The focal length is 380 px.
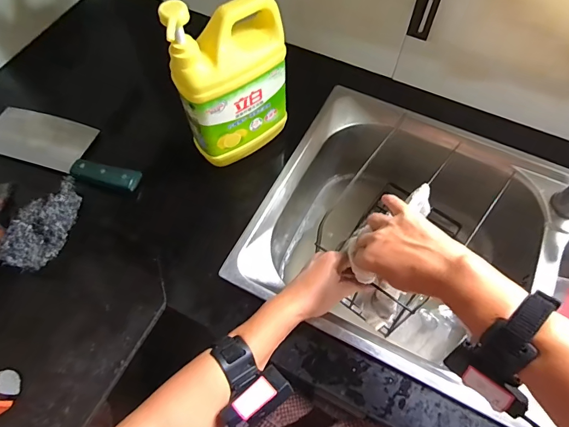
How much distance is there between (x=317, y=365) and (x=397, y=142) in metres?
0.437

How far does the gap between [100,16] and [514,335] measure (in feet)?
3.170

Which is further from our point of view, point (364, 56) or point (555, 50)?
point (364, 56)

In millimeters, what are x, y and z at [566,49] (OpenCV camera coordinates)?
(353, -205, 474)

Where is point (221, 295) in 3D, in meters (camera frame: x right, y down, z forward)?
(-0.085, 0.110, 0.507)

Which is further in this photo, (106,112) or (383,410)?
(106,112)

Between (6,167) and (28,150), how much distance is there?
0.052 metres

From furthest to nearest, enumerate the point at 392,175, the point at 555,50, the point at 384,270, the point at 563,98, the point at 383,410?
the point at 392,175 → the point at 563,98 → the point at 555,50 → the point at 383,410 → the point at 384,270

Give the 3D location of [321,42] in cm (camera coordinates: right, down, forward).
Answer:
(6.4, -28.9, 64.8)

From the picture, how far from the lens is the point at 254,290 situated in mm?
498

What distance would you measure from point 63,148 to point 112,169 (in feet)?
0.386

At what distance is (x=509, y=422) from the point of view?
0.434 m

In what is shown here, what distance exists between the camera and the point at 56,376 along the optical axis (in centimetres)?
46.0

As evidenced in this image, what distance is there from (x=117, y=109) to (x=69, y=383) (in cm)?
76.6

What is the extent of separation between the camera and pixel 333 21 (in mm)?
622

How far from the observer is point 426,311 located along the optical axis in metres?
0.645

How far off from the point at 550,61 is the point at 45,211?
0.702m

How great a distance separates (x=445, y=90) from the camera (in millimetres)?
643

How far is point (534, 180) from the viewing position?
581 millimetres

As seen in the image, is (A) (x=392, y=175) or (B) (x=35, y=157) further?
(A) (x=392, y=175)

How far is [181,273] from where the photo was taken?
1.706 feet

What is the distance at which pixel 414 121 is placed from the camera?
68.4 cm

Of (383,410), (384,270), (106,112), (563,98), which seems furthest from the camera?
(106,112)
